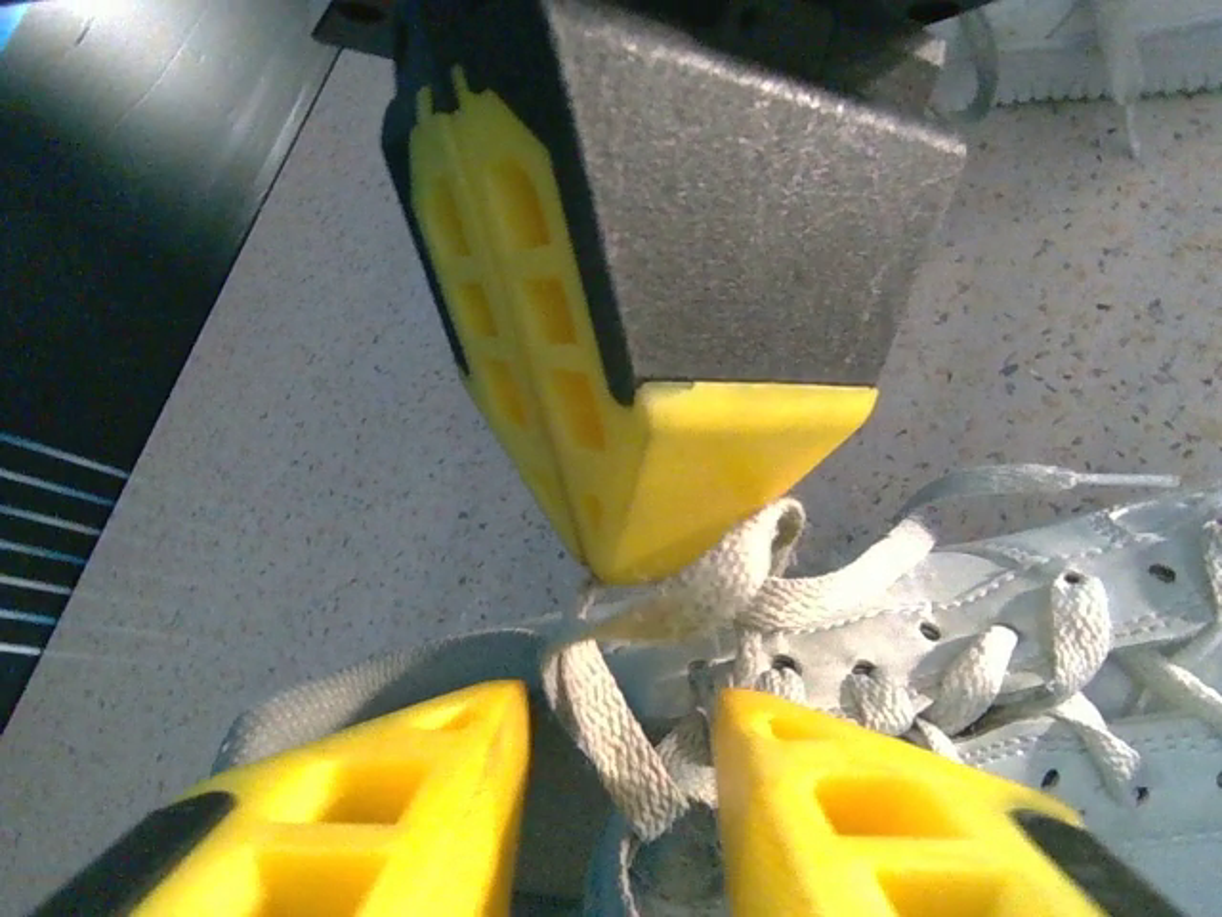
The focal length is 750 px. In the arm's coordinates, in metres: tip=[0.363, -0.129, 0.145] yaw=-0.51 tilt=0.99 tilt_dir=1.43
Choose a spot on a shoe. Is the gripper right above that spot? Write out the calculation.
Shoe: at (1045, 658)
Where the gripper would land: (693, 740)
Offset right in the image: about 0.047 m
Offset up in the image: about 0.012 m
Image right, in the arm's axes = (cos(yaw), sin(yaw)) = (cos(-0.51), sin(-0.51)) = (0.873, -0.488)
Image up, in the arm's axes = (-sin(yaw), cos(yaw)) = (0.488, 0.873)
Move = offset right * image right + offset up * image up = 0.047 * (0.873, -0.488) + 0.012 * (0.488, 0.873) = (0.047, -0.012) m
New position = tip + move = (0.363, -0.129) + (0.047, -0.012) = (0.410, -0.141) m
Length of the move = sqrt(0.047^2 + (-0.012)^2) = 0.049 m
Lined up (within 0.02 m)? 0.049 >= 0.02, so no
